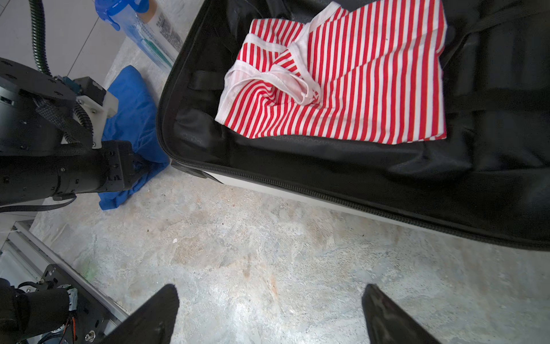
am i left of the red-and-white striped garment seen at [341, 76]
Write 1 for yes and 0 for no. 1
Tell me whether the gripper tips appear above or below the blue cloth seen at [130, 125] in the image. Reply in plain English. The gripper tips appear below the blue cloth seen at [130, 125] in the image.
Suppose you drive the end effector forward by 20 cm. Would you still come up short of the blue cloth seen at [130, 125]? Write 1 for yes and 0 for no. 1
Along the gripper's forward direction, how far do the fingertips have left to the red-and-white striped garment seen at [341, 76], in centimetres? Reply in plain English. The red-and-white striped garment seen at [341, 76] lies ahead of the gripper tips, along the gripper axis, by 23.5 cm.
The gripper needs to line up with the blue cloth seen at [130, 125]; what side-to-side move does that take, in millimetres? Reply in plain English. The side-to-side move that centers the gripper on the blue cloth seen at [130, 125] is 276 mm left.
